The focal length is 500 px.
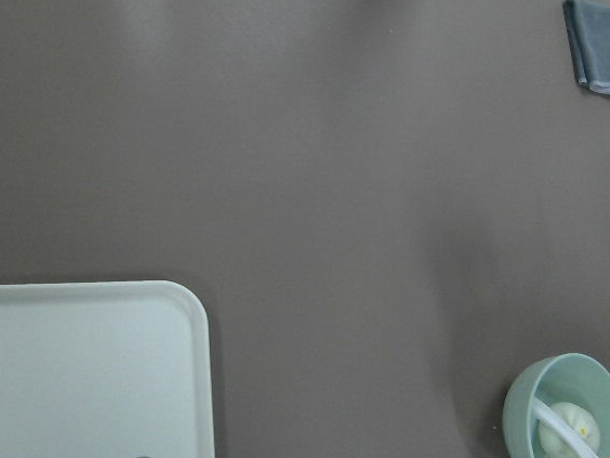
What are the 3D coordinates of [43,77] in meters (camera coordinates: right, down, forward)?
(-0.190, -0.110, 0.367)

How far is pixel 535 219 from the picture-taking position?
55.5 centimetres

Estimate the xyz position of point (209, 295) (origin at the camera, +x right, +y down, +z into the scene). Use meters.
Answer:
(-0.074, 0.051, 0.387)

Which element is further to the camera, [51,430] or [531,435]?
[531,435]

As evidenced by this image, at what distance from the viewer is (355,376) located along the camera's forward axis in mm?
426

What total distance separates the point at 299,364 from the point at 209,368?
0.07 meters

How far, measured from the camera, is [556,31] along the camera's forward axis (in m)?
0.63

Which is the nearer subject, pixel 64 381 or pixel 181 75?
pixel 64 381

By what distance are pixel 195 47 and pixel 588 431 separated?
1.638 feet

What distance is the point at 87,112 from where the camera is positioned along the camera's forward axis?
0.38 meters

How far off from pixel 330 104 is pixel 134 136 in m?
0.18

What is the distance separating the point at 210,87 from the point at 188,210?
10.8 cm

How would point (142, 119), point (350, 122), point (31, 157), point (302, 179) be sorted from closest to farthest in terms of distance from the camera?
point (31, 157) < point (142, 119) < point (302, 179) < point (350, 122)

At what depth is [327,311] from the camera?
1.400 ft

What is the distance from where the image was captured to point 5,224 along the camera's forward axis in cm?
33.8

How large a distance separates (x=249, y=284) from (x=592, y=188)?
44.8 centimetres

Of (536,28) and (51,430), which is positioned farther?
(536,28)

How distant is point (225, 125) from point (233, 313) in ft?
0.51

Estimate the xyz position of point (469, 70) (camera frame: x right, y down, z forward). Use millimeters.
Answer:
(180, -173, 554)

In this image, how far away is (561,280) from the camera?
55.4 cm

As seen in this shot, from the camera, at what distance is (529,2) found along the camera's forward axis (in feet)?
2.04

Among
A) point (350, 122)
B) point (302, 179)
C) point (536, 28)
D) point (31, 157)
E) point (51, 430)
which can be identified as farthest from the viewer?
point (536, 28)

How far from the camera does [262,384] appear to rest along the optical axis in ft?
1.28
